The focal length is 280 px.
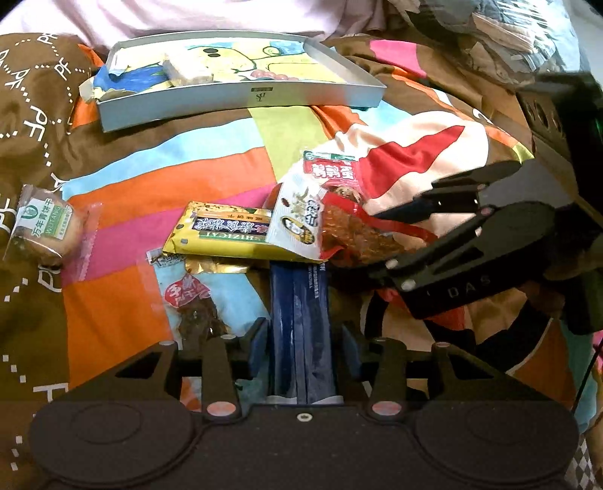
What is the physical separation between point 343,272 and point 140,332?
0.415ft

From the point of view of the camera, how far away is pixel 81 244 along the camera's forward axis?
15.1cm

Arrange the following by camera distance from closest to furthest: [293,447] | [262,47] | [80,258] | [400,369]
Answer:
1. [293,447]
2. [400,369]
3. [80,258]
4. [262,47]

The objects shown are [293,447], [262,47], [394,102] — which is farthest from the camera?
[262,47]

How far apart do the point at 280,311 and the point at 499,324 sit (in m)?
0.174

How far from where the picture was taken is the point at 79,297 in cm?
13.8

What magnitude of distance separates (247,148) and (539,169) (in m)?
0.236

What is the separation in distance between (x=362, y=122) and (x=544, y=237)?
27.4cm

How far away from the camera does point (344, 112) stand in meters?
0.305

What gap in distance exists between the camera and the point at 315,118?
0.290 m

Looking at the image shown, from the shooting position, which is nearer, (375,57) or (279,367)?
(279,367)

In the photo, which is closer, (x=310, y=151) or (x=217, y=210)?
(x=217, y=210)

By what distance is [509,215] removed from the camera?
4.31 inches

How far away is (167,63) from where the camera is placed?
24.4 centimetres

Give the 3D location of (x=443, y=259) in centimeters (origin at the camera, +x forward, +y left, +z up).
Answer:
(11.5, -6.1, 0.1)

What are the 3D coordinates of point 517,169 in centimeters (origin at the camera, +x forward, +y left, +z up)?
(14.0, -14.0, 6.0)

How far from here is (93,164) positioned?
7.92 inches

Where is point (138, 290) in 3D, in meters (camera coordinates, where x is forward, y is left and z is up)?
(0.158, 0.107, -0.019)

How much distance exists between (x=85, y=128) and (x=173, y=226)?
0.596 feet

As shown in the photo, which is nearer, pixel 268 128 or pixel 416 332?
pixel 416 332

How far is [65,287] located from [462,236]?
0.238 metres

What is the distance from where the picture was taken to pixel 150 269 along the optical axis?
6.65 inches

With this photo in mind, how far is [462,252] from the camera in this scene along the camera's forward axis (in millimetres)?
110
